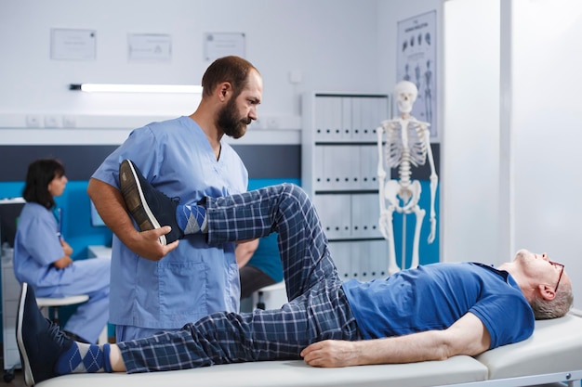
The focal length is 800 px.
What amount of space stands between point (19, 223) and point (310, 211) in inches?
96.0

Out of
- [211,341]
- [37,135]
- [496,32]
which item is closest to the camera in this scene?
[211,341]

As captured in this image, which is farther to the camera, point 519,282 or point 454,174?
point 454,174

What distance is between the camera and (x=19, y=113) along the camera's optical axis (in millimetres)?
4742

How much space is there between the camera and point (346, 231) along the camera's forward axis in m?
5.10

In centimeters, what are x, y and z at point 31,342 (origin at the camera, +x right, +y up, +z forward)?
(-64, -37, 198)

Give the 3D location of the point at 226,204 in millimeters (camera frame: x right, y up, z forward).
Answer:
(-195, -34, 2422)

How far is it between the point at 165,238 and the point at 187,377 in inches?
18.2

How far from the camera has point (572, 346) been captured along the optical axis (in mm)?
2266

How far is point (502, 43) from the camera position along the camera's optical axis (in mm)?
3211

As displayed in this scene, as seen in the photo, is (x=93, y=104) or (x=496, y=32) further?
(x=93, y=104)

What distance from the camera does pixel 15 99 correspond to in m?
4.79

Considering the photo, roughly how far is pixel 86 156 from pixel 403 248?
199cm

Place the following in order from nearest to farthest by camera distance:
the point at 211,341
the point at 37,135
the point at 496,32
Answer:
1. the point at 211,341
2. the point at 496,32
3. the point at 37,135

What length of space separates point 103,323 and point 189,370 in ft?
8.17

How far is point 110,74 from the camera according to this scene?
4.94m

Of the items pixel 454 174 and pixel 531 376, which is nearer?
pixel 531 376

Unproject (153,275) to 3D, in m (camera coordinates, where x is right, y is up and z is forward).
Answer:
(-0.41, -0.24, 2.40)

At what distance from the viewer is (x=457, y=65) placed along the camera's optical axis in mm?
3600

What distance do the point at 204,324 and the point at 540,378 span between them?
0.94 meters

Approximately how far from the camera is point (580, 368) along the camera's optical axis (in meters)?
2.28

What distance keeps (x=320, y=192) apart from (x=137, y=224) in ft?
9.06

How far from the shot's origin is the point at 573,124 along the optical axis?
3152 mm
